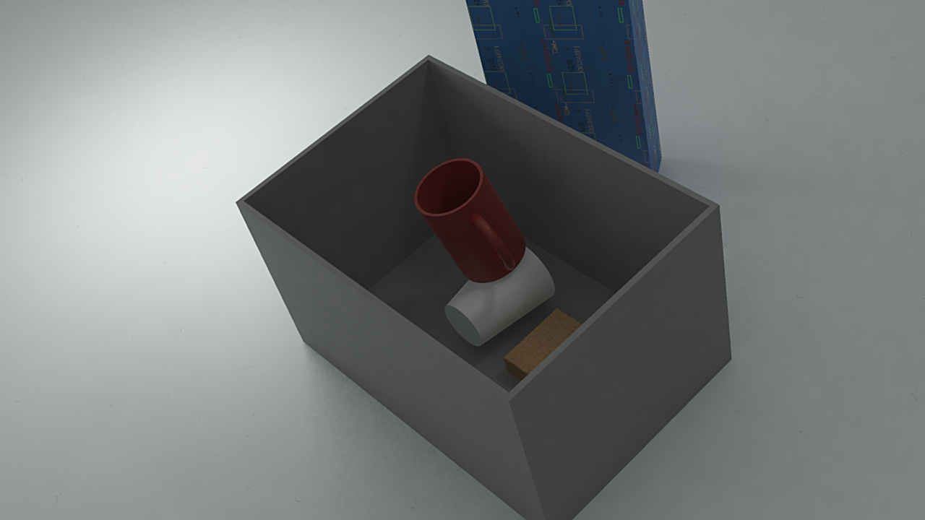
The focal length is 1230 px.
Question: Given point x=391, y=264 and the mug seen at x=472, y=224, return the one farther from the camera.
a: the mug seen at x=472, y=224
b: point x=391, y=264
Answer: b

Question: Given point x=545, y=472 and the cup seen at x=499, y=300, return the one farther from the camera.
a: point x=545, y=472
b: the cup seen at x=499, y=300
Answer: b

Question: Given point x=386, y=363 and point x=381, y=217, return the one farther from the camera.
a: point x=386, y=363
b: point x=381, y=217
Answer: b

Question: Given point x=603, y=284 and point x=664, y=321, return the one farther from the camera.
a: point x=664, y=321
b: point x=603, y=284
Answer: b

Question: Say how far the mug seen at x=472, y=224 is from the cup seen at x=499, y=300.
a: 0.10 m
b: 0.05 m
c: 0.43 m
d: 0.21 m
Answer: a

